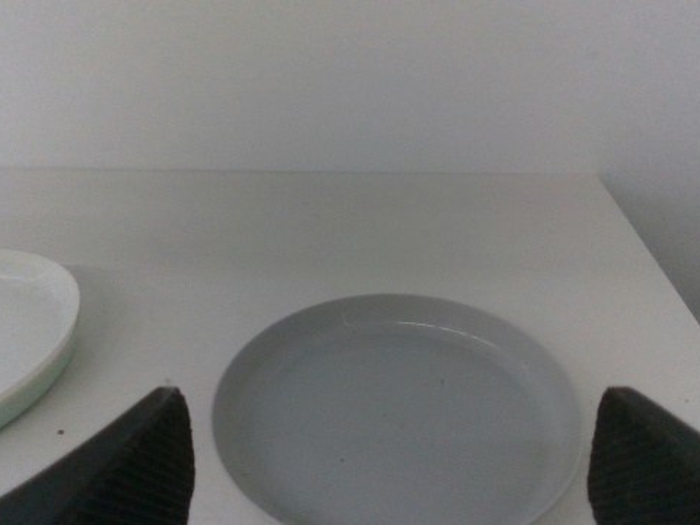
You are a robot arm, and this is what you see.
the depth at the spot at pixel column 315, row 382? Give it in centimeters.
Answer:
37.1 cm.
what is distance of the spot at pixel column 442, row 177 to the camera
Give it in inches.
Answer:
24.8 in.
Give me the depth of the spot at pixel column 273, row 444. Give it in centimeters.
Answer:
33.3 cm.
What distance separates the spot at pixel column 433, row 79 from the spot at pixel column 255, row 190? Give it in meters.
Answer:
0.186 m.
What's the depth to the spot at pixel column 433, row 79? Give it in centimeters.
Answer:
58.4 cm.
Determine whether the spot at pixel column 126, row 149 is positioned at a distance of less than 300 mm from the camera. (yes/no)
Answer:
No.
